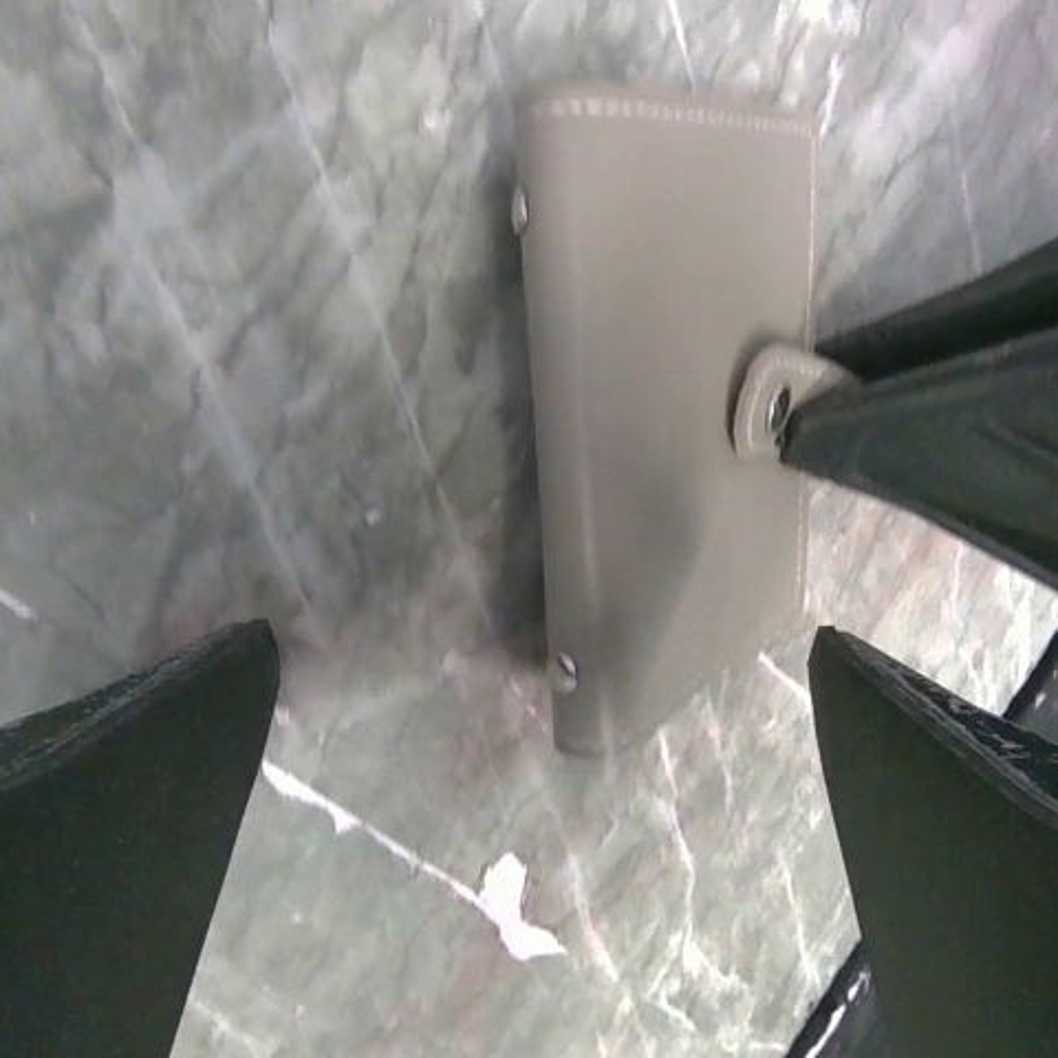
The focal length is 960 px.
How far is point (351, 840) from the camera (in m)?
0.172
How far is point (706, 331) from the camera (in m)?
0.163
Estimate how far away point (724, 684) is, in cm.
21.9
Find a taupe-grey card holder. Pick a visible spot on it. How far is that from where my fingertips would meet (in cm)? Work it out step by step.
Where the fingertips would meet: pixel (535, 646), depth: about 14.9 cm
Taupe-grey card holder: pixel (664, 177), depth: about 15.2 cm
Forward = object depth - fingertip depth = 15.2 - 14.9 = 0.3 cm
Right of the fingertips: about 2.0 cm
Down from the fingertips: about -7.5 cm
Distance = sqrt(forward^2 + right^2 + down^2) = sqrt(0.3^2 + 2.0^2 + (-7.5)^2) = 7.8 cm
